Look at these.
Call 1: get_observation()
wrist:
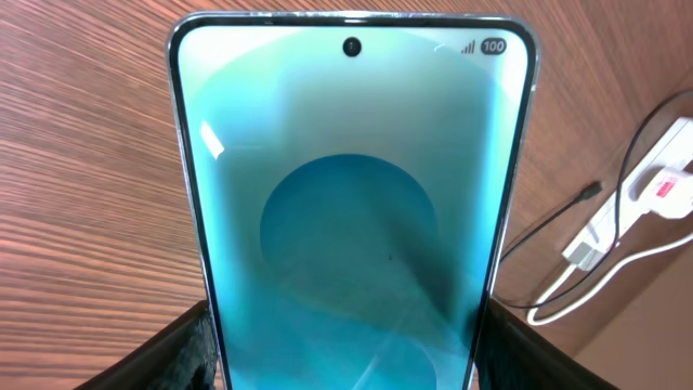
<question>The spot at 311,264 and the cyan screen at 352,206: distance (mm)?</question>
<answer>Approximately 18 mm.</answer>
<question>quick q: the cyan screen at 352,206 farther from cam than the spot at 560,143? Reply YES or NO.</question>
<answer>NO.</answer>
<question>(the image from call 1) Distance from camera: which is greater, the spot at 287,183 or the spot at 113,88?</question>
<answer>The spot at 113,88.</answer>
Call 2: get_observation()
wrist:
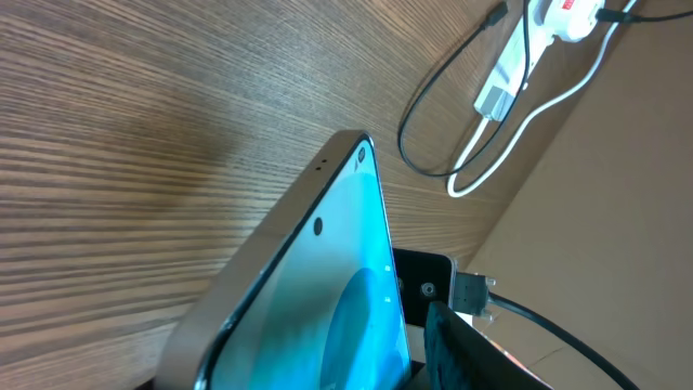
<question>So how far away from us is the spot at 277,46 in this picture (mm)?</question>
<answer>Approximately 203 mm.</answer>
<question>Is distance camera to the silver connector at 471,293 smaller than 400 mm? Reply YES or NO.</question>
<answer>YES.</answer>
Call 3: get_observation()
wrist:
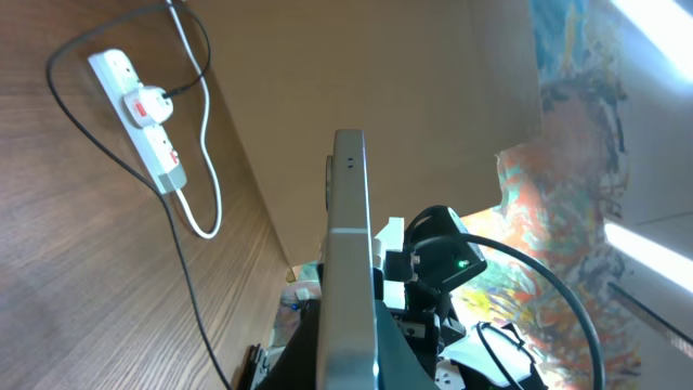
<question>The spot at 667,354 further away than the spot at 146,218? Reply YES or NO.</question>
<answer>YES.</answer>
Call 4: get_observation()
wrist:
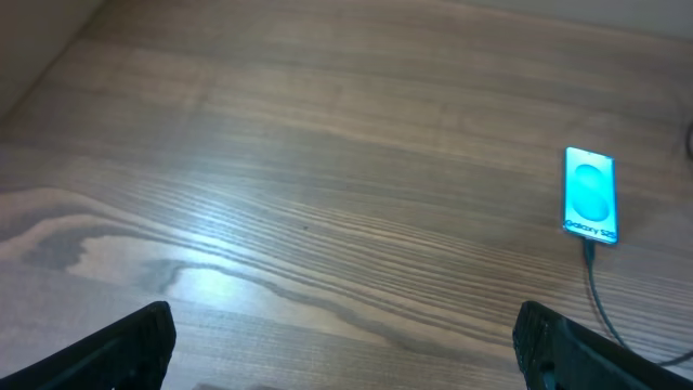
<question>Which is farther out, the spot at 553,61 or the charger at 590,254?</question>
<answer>The spot at 553,61.</answer>
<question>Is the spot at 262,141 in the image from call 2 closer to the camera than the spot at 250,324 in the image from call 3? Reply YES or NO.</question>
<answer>YES.</answer>
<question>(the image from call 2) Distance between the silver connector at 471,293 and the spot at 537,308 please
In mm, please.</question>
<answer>Approximately 659 mm.</answer>
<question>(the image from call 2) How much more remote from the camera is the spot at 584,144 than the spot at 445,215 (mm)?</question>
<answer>Approximately 155 mm.</answer>
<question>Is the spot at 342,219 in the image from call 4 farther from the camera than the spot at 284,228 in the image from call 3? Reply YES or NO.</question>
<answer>NO.</answer>
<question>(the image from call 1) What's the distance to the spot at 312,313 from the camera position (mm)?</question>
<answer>Approximately 88 mm.</answer>
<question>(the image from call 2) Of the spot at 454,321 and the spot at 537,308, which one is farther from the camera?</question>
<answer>The spot at 537,308.</answer>
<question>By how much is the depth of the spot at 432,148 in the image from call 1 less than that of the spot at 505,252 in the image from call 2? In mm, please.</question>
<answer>699 mm.</answer>
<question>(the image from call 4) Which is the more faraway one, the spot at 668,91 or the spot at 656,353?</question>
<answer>The spot at 668,91.</answer>
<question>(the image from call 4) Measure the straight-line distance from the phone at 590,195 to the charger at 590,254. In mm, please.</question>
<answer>Approximately 90 mm.</answer>
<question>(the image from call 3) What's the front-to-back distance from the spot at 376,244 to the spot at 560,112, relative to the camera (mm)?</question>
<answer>Approximately 2156 mm.</answer>
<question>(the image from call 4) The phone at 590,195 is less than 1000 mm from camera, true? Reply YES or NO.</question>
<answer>YES.</answer>
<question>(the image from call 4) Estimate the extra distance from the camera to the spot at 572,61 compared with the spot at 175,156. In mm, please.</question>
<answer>Approximately 127 mm.</answer>
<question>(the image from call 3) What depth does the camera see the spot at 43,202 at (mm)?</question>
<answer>Approximately 335 mm.</answer>
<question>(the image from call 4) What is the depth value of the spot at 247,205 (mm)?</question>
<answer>Approximately 466 mm.</answer>
